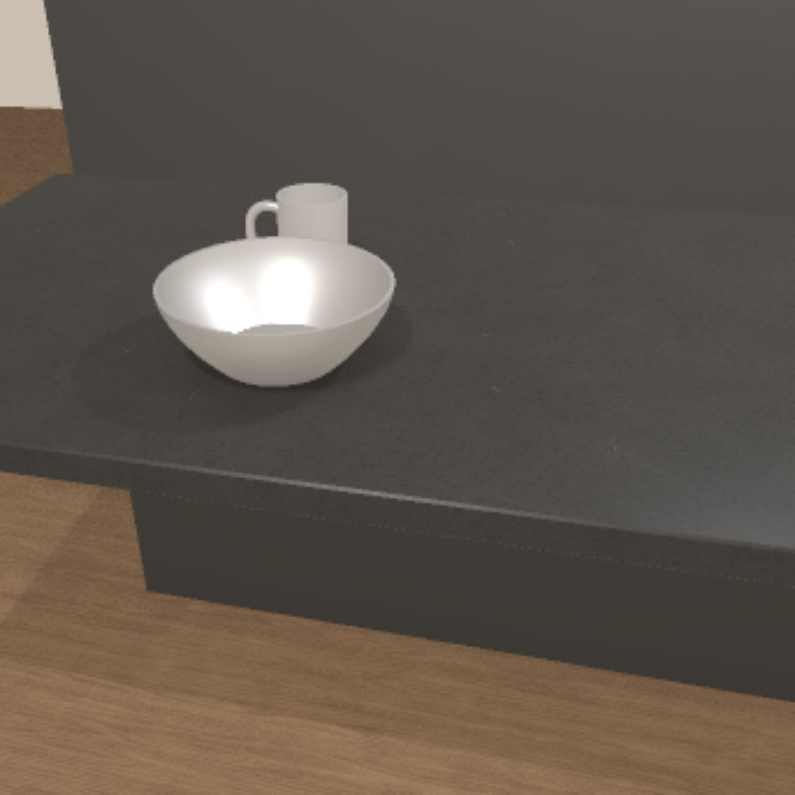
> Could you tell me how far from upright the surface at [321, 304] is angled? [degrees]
About 40 degrees.
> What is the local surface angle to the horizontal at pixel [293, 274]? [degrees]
About 58 degrees.
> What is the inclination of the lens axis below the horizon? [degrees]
About 32 degrees.
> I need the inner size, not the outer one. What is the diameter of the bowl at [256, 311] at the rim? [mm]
About 189 mm.
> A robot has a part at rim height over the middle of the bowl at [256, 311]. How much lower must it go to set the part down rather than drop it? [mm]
About 67 mm.
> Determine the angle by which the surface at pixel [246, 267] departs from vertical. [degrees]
About 28 degrees.
